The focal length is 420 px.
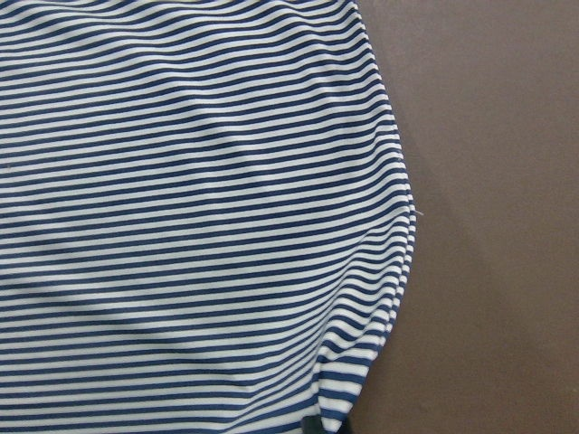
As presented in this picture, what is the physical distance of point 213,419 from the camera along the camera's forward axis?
8.05 inches

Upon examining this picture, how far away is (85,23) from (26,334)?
196 millimetres

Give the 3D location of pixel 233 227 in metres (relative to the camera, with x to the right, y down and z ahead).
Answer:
(-0.033, 0.007, 0.240)

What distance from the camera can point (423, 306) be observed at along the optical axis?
0.735 ft

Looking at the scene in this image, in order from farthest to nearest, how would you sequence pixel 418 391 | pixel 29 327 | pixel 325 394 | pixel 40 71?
pixel 40 71, pixel 29 327, pixel 418 391, pixel 325 394

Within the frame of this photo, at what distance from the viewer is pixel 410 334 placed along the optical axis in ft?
0.732

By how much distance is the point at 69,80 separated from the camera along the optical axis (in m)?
0.266

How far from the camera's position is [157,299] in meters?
0.235

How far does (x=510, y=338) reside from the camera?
0.218 m

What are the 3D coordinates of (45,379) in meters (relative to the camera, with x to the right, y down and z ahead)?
(-0.136, 0.091, 0.231)

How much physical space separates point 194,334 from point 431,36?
214 millimetres

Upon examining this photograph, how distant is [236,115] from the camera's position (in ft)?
0.835

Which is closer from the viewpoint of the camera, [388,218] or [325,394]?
[325,394]

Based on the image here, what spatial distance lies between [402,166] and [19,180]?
230mm

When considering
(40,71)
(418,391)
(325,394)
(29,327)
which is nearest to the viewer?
(325,394)

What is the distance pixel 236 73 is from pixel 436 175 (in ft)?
0.444

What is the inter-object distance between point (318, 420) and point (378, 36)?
206 millimetres

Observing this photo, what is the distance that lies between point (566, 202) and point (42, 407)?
0.305 meters

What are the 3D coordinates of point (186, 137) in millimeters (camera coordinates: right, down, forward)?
(-62, -47, 250)

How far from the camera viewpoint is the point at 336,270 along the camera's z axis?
0.222 meters

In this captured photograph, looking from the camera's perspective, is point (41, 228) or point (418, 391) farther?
point (41, 228)

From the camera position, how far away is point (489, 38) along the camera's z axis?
0.780 ft

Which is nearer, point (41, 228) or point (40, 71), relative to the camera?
point (41, 228)
